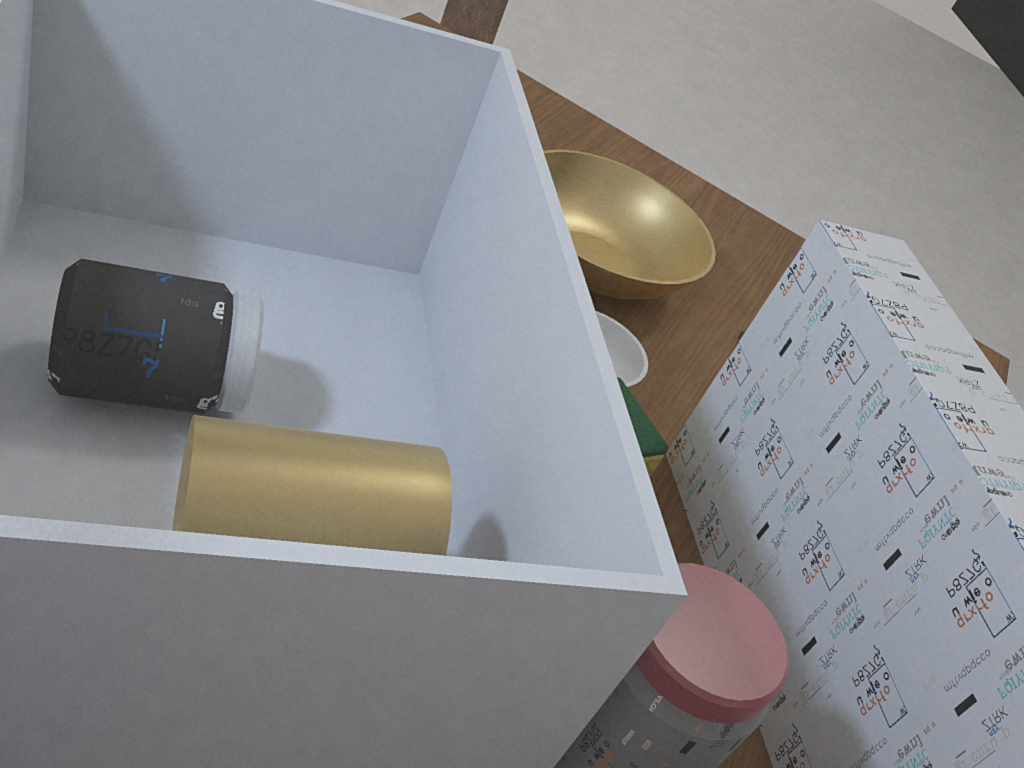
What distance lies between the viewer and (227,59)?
0.566 metres

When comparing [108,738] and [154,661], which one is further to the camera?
[108,738]

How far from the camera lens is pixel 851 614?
466 millimetres

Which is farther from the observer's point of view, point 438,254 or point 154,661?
point 438,254

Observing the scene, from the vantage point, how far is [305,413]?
1.843 ft

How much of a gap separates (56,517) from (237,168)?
0.248 meters

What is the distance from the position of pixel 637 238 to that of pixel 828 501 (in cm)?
37.1

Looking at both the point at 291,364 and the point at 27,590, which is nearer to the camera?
the point at 27,590

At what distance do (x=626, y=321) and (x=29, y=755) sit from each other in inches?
19.91

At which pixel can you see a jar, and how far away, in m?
(154,339), 0.482 m

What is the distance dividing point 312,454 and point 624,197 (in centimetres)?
48.4

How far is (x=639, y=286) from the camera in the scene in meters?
0.707

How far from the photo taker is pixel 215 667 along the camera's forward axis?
315 millimetres

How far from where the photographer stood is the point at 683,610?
383 mm

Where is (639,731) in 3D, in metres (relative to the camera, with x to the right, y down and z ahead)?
(0.047, 0.129, 0.377)

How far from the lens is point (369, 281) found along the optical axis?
668mm

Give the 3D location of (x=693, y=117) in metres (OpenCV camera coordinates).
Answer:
(0.494, -0.726, 2.770)

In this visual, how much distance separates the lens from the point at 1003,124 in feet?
12.341
